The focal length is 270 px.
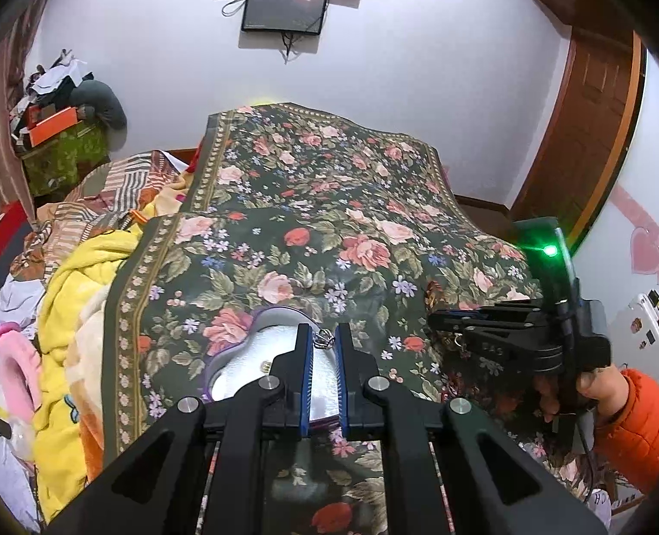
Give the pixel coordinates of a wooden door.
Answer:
(583, 130)

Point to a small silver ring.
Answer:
(324,340)

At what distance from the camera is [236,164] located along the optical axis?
1.638 ft

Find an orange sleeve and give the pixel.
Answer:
(638,423)

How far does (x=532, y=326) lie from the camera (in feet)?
0.47

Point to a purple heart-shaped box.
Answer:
(234, 358)

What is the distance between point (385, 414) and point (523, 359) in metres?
0.12

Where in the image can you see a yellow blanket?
[70,298]

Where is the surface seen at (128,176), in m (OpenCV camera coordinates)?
(-0.699, -0.316, 0.687)

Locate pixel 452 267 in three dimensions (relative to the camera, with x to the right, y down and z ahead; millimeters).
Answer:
(154, 0, 306)

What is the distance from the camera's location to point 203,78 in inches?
39.94

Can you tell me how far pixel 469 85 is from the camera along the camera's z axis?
123.5 centimetres

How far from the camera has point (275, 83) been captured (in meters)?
1.14

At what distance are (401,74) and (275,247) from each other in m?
1.49

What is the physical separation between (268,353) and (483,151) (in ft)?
6.89

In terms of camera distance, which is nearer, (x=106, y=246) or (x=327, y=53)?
(x=106, y=246)

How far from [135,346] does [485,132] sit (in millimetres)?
2138

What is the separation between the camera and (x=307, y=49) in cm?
102.2

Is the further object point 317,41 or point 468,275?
point 317,41

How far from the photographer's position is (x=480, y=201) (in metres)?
1.97

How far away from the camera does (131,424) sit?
151 millimetres

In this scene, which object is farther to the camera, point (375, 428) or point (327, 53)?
point (327, 53)
